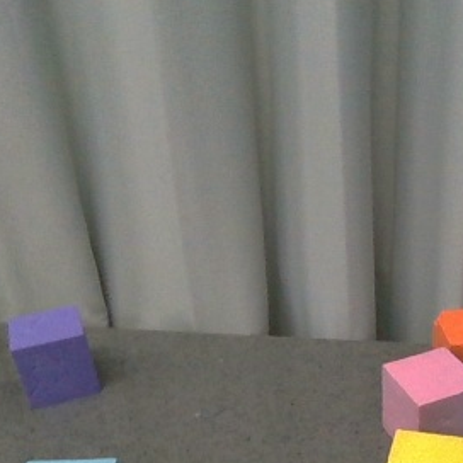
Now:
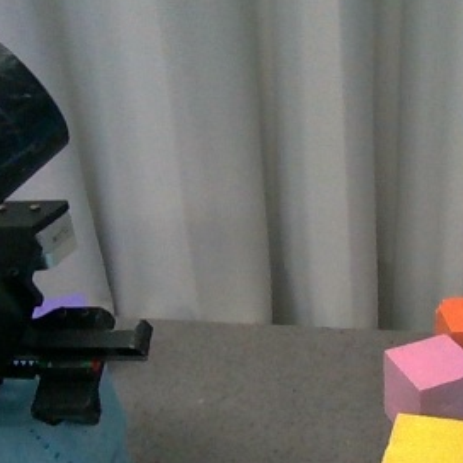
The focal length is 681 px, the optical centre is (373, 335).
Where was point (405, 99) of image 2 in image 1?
[403, 109]
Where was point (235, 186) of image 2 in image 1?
[231, 196]
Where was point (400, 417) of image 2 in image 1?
[399, 434]
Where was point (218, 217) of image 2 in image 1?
[214, 227]
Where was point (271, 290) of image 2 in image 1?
[268, 300]
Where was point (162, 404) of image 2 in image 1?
[157, 418]
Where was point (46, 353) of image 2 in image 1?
moved
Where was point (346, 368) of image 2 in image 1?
[344, 380]
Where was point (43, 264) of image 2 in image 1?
moved
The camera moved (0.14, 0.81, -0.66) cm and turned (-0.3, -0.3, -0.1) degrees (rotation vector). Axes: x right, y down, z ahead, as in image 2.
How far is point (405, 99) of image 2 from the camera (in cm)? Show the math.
In image 1: (403, 109)
Lens distortion: small
Corrected for the turn = (403, 109) rotated by (0.3, 0.3, 0.1) degrees = (407, 105)
Shift in y = 105 - 99 = 6 px, too small to triangulate
Depth by eye ≈ 62.5 cm
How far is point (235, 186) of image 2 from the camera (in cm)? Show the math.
In image 1: (231, 196)
Lens distortion: small
Corrected for the turn = (231, 196) rotated by (0.3, 0.3, 0.1) degrees = (235, 192)
Shift in y = 192 - 186 = 6 px, too small to triangulate
Depth by eye ≈ 63.6 cm
